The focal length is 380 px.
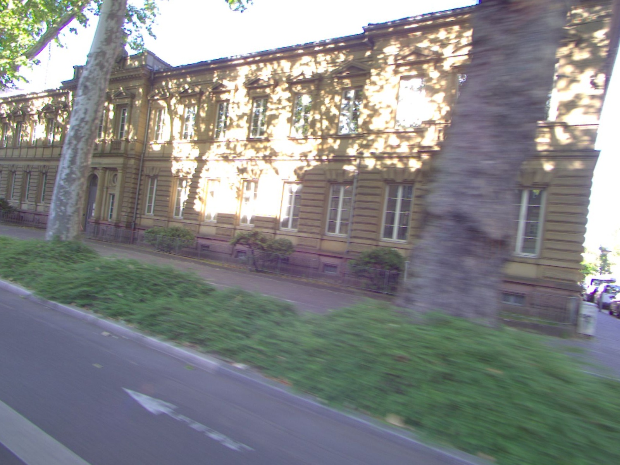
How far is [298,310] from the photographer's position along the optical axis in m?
8.38

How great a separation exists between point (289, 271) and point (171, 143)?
10950 millimetres

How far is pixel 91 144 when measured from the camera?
9659 mm

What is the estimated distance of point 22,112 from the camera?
30.7 meters

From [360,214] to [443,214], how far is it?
11.4m

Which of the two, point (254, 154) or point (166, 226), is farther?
point (166, 226)

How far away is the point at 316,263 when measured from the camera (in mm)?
16995

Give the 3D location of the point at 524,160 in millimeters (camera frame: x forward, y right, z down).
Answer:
(4454, 2402, -773)

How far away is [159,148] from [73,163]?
14.3 meters

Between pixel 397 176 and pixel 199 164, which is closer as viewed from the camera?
pixel 397 176

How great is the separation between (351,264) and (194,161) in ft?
39.2

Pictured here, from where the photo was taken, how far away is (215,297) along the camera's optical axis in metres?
6.81

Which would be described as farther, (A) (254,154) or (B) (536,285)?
(A) (254,154)

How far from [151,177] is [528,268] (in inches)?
802

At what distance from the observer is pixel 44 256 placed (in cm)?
799

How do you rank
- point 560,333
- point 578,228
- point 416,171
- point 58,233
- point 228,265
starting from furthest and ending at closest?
point 228,265
point 416,171
point 578,228
point 560,333
point 58,233

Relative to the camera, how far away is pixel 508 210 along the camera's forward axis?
14.4 ft

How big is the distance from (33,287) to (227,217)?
13.2 metres

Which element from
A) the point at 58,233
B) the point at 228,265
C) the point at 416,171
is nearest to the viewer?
the point at 58,233

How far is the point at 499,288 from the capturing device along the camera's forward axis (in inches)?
182

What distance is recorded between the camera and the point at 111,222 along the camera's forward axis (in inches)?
897

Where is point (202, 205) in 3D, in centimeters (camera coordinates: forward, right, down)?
(2086, -598, -144)

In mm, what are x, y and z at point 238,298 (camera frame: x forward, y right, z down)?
(5853, -1113, 980)
